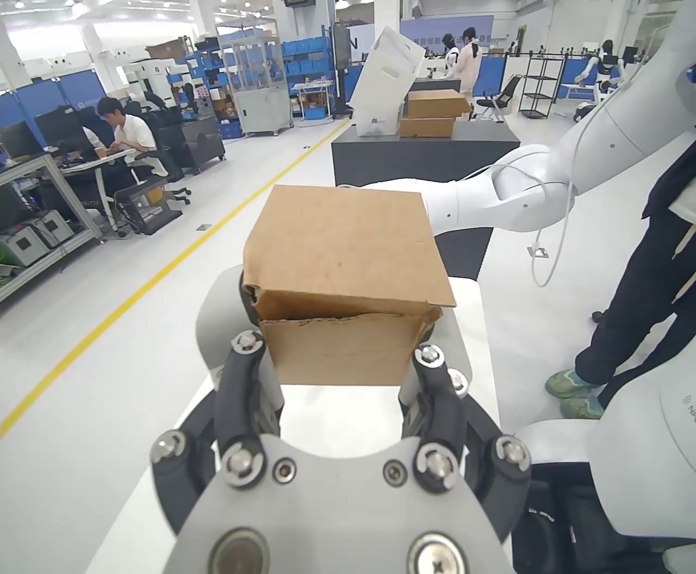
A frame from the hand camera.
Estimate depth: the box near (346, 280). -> approximately 0.097m
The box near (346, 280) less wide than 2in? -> nope
